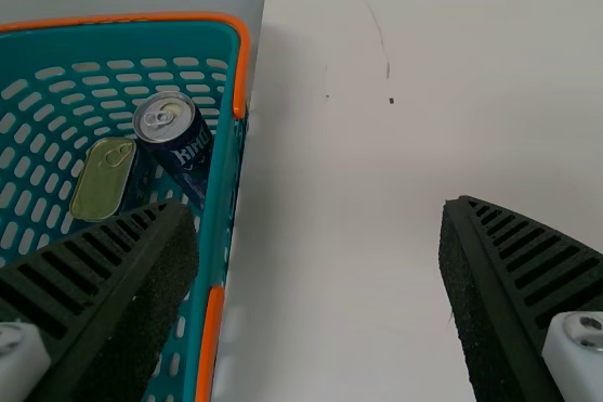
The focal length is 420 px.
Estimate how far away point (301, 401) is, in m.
0.276
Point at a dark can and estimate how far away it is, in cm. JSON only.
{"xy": [169, 126], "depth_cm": 36.3}
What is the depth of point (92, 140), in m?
0.490
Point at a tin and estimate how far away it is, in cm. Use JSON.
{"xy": [116, 172], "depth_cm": 46.5}
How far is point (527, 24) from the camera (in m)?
0.419
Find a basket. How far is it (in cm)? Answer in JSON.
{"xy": [76, 75], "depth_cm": 42.9}
